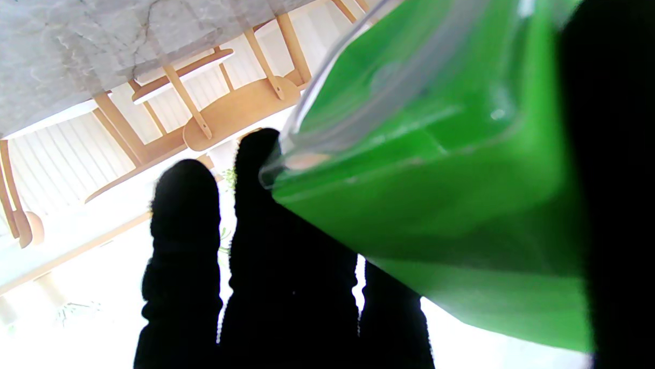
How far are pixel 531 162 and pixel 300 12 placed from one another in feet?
1.56

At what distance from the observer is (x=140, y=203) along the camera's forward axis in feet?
1.33

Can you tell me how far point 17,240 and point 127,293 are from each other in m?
0.15

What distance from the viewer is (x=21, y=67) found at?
245 mm

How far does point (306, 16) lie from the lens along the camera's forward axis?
442 mm

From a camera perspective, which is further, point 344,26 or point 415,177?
point 344,26

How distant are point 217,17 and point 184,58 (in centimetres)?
9.9

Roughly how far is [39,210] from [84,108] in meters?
0.14

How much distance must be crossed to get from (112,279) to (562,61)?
50.4 cm

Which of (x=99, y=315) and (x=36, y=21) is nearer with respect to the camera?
(x=36, y=21)

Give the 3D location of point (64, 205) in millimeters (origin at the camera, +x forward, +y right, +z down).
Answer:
(383, -347, 28)

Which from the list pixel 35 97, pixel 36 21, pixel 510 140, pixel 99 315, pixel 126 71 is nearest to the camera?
pixel 510 140

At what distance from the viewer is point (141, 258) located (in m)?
0.40

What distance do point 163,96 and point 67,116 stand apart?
119 mm

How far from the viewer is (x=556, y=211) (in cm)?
4.6

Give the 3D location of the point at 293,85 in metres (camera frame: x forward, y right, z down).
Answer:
(0.432, -0.050, -0.144)

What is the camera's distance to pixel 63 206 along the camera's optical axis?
383 mm

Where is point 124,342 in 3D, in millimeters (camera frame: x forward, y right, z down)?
(397, -280, 217)

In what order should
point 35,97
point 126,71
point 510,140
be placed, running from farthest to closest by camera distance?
1. point 126,71
2. point 35,97
3. point 510,140

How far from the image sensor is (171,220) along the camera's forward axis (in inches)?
3.63

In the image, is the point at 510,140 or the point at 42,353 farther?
the point at 42,353

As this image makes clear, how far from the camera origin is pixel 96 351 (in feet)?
1.28

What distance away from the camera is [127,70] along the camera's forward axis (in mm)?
362
